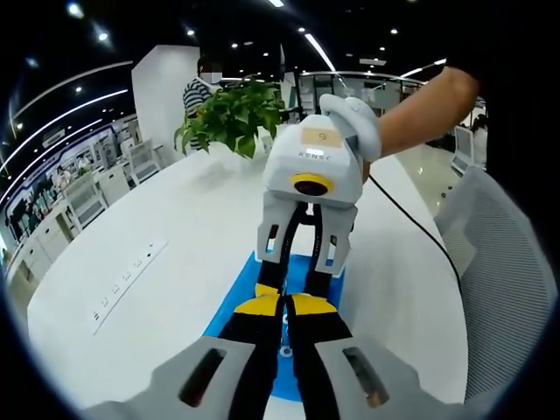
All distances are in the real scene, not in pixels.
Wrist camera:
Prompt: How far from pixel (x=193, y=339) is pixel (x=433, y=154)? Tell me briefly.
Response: Just about 500.3 cm.

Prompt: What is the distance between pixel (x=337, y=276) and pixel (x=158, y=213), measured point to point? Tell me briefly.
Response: I get 53.0 cm.

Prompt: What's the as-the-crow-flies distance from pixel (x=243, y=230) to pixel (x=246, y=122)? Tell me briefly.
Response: Roughly 29.5 cm.

